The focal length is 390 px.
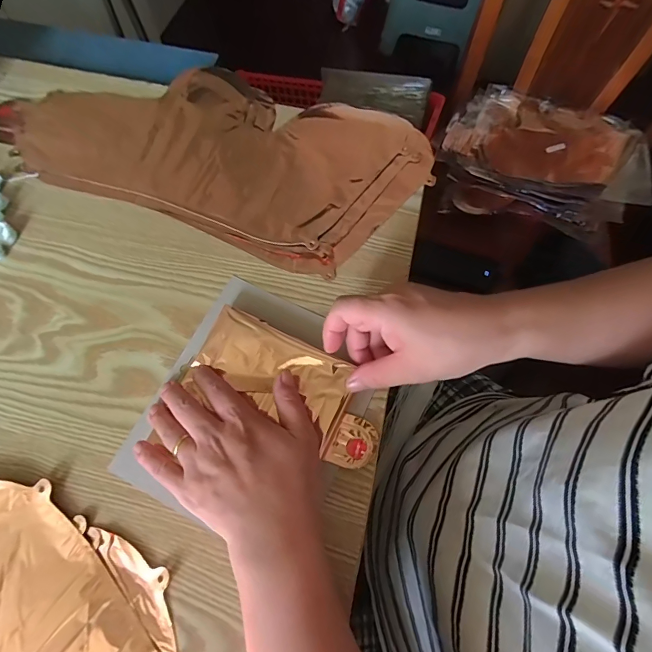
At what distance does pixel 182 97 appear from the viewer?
44.8cm

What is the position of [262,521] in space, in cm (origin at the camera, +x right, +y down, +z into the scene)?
(-3.8, 11.8, 23.5)

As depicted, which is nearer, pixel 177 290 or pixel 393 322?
pixel 393 322

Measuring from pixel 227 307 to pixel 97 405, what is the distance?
0.450 ft

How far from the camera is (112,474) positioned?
0.306 meters

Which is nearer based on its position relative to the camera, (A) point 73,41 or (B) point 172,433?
(B) point 172,433

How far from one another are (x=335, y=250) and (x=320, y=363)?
4.67 inches

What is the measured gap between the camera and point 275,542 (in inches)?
9.03

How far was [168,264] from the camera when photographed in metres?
0.375

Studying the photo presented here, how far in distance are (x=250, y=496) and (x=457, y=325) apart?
6.75 inches

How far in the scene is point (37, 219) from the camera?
1.293ft

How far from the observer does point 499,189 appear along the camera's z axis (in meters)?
0.706

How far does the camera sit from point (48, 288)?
1.193ft

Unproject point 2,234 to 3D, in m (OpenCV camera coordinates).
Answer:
(-0.317, -0.090, 0.373)

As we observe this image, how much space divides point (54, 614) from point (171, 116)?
471 mm

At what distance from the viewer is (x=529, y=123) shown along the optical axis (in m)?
0.752

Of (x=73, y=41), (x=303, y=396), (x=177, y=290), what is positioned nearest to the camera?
(x=303, y=396)

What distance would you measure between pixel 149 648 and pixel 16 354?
0.857ft

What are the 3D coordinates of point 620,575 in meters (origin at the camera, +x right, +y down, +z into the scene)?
(0.138, 0.117, 0.186)

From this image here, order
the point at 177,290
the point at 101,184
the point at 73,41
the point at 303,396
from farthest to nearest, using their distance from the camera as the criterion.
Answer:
the point at 73,41
the point at 101,184
the point at 177,290
the point at 303,396

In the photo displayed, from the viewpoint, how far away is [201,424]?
0.276 m

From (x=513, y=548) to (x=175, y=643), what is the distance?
0.782 ft

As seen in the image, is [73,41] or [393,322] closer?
[393,322]
